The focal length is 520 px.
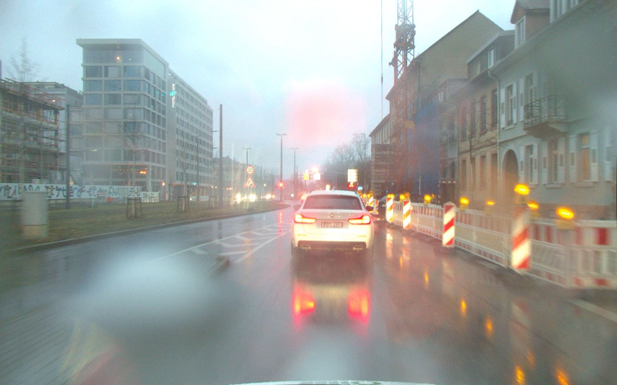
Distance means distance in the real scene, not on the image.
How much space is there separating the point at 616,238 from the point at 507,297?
1874mm

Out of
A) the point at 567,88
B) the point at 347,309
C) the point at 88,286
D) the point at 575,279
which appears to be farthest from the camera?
the point at 567,88

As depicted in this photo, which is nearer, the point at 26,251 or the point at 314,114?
the point at 314,114

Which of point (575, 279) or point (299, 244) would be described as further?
point (299, 244)

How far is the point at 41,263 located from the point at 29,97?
19.0ft

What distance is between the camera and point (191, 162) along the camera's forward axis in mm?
36310

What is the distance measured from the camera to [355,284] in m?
10.2

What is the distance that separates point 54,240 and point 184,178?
75.5 feet

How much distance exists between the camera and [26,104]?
16.2 m

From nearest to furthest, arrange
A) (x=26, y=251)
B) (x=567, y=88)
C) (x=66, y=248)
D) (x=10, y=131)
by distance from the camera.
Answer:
1. (x=26, y=251)
2. (x=66, y=248)
3. (x=10, y=131)
4. (x=567, y=88)

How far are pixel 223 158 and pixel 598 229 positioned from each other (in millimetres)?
27748

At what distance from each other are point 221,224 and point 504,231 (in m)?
26.4

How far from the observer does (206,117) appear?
33029 mm

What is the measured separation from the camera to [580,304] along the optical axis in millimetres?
7740

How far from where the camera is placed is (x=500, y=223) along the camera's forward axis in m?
10.5

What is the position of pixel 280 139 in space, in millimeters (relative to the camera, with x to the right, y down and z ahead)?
(-2164, -3098, 33810)

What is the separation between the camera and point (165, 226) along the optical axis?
1951 cm

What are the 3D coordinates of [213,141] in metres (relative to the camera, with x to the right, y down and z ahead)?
(-6.42, -2.94, 33.23)

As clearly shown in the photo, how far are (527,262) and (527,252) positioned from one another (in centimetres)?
16

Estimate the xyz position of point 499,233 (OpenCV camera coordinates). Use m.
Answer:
(3.16, 0.71, 8.79)

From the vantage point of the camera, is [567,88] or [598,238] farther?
[567,88]

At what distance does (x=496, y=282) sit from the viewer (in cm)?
873

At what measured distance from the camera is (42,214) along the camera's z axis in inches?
539
